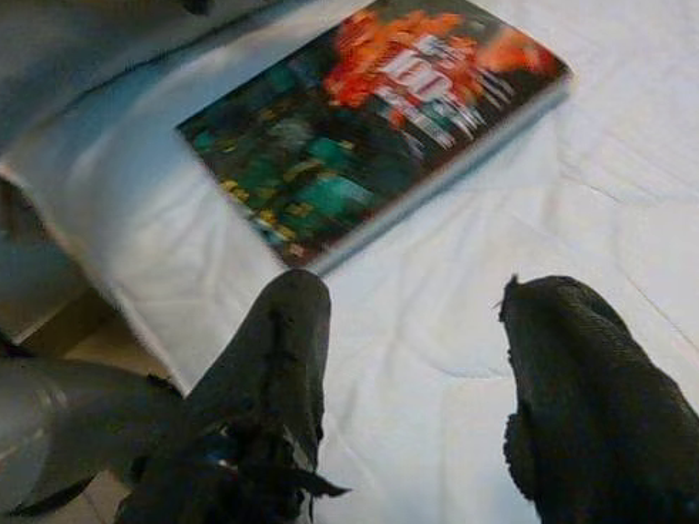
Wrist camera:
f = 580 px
Between the book @ (375, 111) and the spot at (424, 425), the greater distance from the camera belongs to the book @ (375, 111).
The estimated depth of the spot at (181, 360) from the camera is 346 mm.
The camera sees the spot at (177, 302) at a depth of 349 mm.
